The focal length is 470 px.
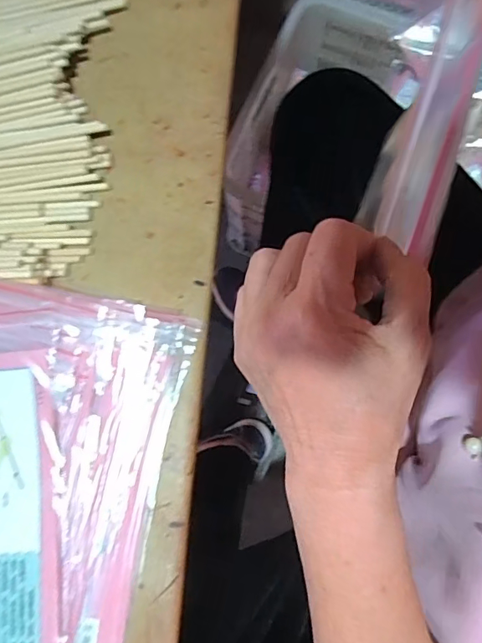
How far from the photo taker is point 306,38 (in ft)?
2.979

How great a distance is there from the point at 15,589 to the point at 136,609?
7.3 centimetres

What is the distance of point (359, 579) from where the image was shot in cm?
21.9

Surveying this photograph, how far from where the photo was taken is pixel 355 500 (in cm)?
21.7

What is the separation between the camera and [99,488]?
0.297m

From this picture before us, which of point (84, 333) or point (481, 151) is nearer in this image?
point (84, 333)

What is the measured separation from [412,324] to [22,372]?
231 millimetres

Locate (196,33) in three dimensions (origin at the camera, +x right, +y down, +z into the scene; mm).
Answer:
(-34, -220, 353)

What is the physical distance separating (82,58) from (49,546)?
1.128ft

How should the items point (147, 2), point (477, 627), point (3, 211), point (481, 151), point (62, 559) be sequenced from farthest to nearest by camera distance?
point (481, 151), point (147, 2), point (3, 211), point (62, 559), point (477, 627)

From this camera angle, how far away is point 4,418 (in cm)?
29.6

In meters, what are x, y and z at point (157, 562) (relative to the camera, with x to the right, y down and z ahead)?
(-0.051, 0.146, 0.290)

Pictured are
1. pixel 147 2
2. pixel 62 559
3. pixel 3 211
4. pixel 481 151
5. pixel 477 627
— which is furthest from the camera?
pixel 481 151

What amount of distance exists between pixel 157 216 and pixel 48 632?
269 millimetres

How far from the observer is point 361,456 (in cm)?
21.4

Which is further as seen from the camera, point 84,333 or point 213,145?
point 213,145

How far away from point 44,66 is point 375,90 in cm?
32.7

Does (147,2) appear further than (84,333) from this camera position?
Yes

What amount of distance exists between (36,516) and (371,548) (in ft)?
0.653

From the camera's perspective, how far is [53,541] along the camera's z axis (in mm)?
288

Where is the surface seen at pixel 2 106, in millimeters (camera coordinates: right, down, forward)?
(-172, -155, 334)

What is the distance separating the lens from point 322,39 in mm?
913

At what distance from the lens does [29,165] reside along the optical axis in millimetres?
333
